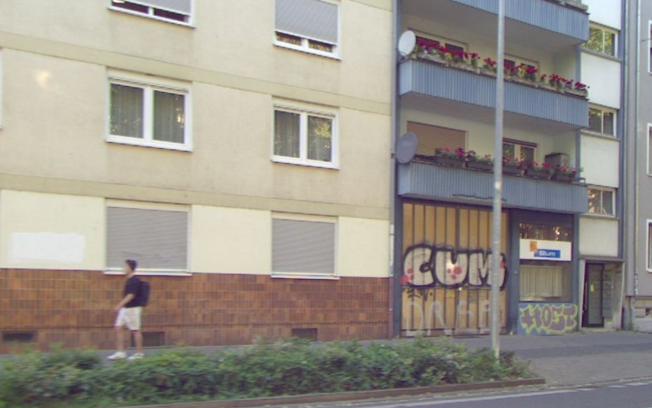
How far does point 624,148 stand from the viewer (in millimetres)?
23374

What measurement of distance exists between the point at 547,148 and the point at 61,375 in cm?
1875

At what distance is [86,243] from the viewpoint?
45.3 feet

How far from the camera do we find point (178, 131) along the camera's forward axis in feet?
50.6

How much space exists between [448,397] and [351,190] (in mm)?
8977

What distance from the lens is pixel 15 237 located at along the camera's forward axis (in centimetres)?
1310

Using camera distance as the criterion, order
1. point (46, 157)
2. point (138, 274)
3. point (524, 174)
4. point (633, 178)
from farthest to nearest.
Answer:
point (633, 178), point (524, 174), point (46, 157), point (138, 274)

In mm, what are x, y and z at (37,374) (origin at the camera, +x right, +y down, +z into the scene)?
(-3697, 2088, 8101)

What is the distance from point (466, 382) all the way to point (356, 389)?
217cm

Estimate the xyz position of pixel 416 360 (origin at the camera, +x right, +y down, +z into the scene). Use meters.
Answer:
(1.58, 2.63, 11.20)

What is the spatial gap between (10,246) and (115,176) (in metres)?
2.58

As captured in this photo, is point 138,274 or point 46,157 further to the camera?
point 46,157

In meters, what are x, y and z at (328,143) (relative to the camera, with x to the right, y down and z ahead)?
(0.06, -1.50, 17.35)

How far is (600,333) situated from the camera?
1871 cm

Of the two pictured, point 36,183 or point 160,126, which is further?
point 160,126

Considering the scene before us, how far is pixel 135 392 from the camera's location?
830cm

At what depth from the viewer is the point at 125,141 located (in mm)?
14470

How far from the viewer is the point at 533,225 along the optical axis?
23.2m

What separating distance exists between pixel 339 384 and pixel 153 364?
9.23 ft

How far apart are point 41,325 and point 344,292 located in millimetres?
7460

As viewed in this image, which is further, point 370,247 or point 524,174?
point 524,174

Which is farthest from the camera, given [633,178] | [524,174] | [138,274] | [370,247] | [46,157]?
[633,178]

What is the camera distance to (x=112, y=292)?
13.9 metres
